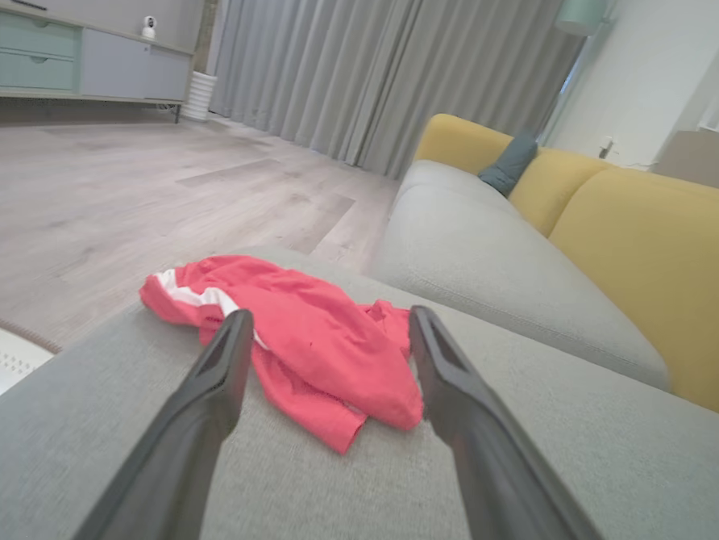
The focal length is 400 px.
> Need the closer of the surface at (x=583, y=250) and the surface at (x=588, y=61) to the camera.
the surface at (x=583, y=250)
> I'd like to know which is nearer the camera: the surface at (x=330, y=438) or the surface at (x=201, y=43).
the surface at (x=330, y=438)
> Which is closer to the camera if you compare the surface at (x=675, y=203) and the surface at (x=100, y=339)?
the surface at (x=100, y=339)
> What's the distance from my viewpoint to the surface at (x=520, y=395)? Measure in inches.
around 15.1 inches
